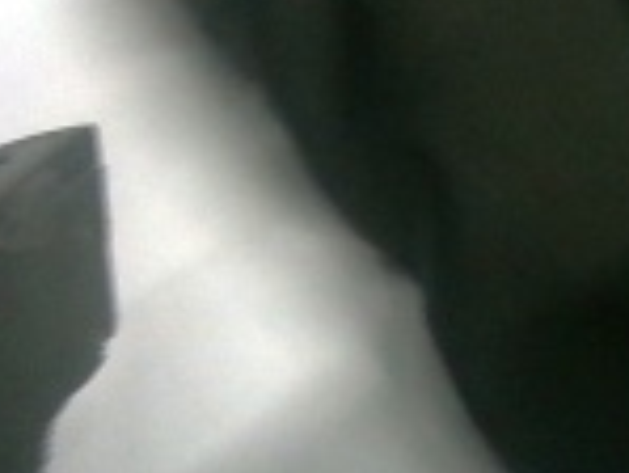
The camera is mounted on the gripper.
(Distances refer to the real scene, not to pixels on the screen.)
If I drew a straight line from the spot at (580, 162) to the spot at (225, 361), how long would it be?
Answer: 1.9 inches
How distant is the spot at (221, 390) from the spot at (124, 339)?
Answer: 0.5 inches
depth from camera for the spot at (580, 162)
Answer: 4.2 inches
distance from camera to the spot at (529, 82)?
Answer: 4.2 inches
Estimate the camera's range to the spot at (327, 390).
Answer: 4.6 inches
Estimate how far from the lens the spot at (124, 339) is.
Answer: 4.5 inches
How far into the scene is the spot at (225, 361), counting from the camera?
Answer: 4.6 inches
